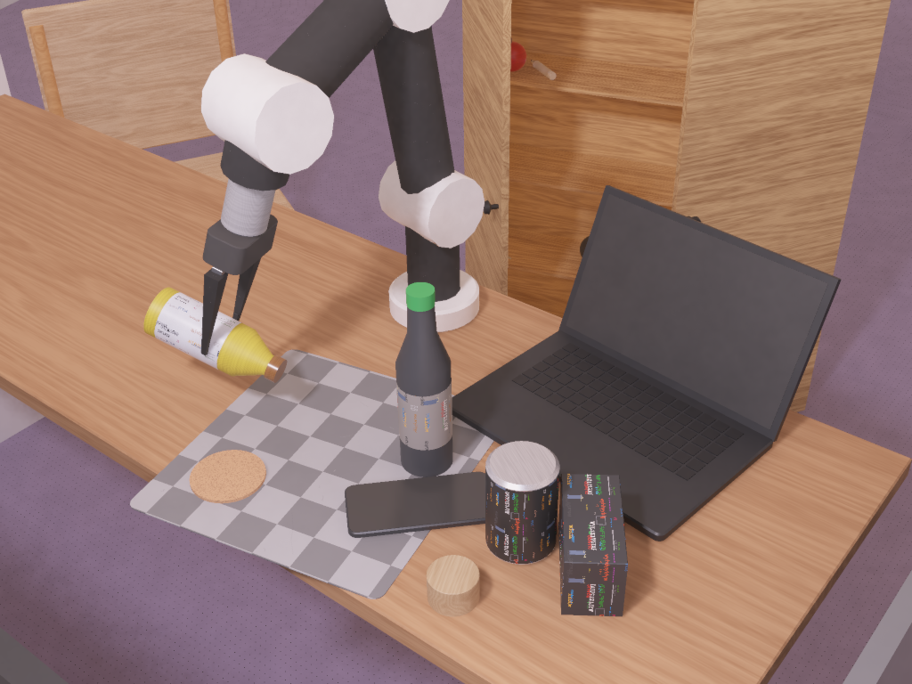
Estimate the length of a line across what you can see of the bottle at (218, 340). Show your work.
Physical span ≈ 17.2 cm
Endpoints: (149, 306), (283, 372)
Apparent span = sqrt((283 - 149)^2 + (372 - 306)^2) = 149 px
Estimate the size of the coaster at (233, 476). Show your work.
Physical span ≈ 8.6 cm
Endpoints: (190, 476), (265, 476)
Apparent span = 265 - 190 = 75 px
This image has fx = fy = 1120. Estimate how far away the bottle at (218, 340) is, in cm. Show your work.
Distance from the camera = focal length * physical span / apparent span = 1120 * 17.2 / 149 = 129.3 cm
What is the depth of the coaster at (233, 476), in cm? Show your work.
Distance from the camera = focal length * physical span / apparent span = 1120 * 8.6 / 75 = 128.4 cm
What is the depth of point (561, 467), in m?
1.255
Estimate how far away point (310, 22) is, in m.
1.165
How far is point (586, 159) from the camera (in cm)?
254.9
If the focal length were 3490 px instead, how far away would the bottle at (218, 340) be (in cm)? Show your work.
Distance from the camera = focal length * physical span / apparent span = 3490 * 17.2 / 149 = 402.9 cm
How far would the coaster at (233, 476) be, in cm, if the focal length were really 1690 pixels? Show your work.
Distance from the camera = focal length * physical span / apparent span = 1690 * 8.6 / 75 = 193.8 cm
